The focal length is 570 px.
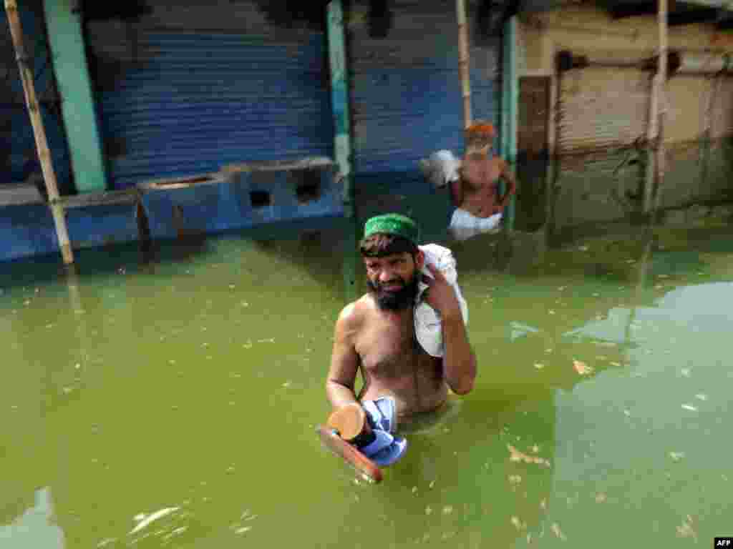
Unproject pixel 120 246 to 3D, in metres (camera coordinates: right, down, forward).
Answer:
(-2.69, -0.30, 6.23)

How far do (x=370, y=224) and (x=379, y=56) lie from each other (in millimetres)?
7595

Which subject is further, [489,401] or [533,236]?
[533,236]

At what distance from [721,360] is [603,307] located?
38.5 inches

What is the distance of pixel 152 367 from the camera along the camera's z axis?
3.54 metres

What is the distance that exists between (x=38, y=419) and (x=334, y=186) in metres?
4.95

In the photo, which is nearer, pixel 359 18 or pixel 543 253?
pixel 543 253

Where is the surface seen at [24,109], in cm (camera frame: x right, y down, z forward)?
(-399, -193, 665)

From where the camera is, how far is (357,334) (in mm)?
2471

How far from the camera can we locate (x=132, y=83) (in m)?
7.28

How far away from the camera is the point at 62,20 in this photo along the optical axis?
6.63 metres

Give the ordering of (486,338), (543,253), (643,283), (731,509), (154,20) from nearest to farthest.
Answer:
(731,509) < (486,338) < (643,283) < (543,253) < (154,20)

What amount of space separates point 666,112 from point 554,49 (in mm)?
5517

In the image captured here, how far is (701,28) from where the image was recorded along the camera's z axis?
1492 centimetres

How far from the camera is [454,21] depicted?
9.72 meters

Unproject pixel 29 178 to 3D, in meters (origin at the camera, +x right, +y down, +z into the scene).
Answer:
(-4.02, -1.15, 6.80)

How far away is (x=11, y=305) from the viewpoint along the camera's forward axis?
4590 millimetres

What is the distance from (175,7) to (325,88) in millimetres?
2338

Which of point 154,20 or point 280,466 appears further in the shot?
point 154,20

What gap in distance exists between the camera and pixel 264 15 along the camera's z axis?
26.3 feet

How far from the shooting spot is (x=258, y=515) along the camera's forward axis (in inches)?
88.8

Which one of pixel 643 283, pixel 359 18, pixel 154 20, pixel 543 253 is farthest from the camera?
pixel 359 18

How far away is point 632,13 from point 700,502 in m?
12.4
